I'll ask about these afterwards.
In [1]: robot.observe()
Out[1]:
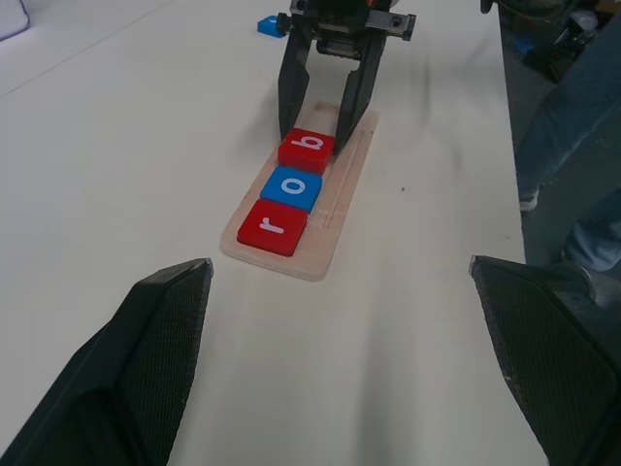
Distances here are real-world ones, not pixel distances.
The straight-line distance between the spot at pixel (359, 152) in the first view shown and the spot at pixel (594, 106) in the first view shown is 35.2 inches.
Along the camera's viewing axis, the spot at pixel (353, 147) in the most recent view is 11.6 inches out.
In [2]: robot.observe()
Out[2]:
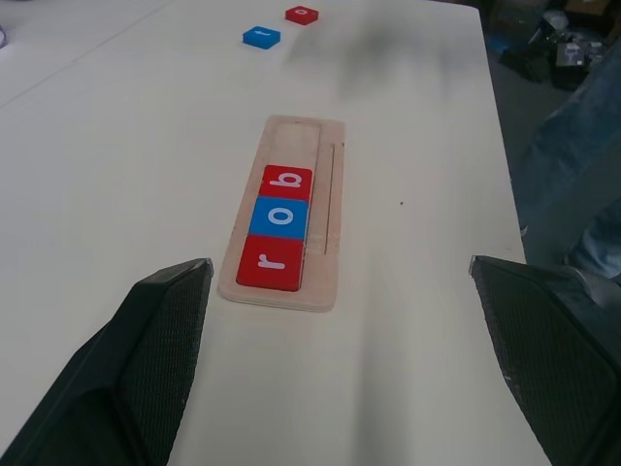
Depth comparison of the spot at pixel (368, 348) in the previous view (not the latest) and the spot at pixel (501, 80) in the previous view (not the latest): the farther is the spot at pixel (501, 80) in the previous view (not the latest).
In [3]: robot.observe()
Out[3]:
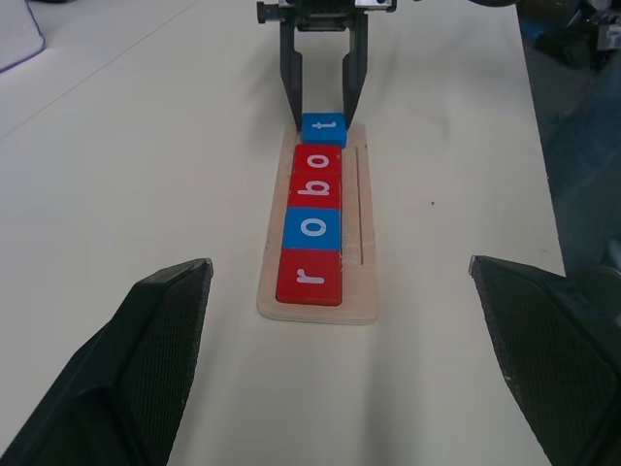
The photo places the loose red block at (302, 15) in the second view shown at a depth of 19.7 inches.
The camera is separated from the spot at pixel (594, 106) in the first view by 35.5 inches.
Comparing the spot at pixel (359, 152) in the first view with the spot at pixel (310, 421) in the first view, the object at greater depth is the spot at pixel (359, 152) in the first view.
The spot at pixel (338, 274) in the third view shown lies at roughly 8.4 inches from the camera.
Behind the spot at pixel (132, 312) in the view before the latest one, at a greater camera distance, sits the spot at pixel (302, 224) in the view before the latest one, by 6.6 inches.
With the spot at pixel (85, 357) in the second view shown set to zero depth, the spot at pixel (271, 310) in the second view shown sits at 5.9 inches.
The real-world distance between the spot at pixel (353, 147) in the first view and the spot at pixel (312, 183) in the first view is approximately 2.6 inches.
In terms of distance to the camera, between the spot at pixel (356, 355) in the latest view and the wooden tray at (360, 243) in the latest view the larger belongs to the wooden tray at (360, 243) in the latest view.
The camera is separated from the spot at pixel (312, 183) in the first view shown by 9.7 inches.
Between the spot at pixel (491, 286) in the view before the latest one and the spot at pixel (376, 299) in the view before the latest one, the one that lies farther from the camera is the spot at pixel (376, 299) in the view before the latest one.
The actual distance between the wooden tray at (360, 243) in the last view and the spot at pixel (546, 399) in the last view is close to 6.6 inches.
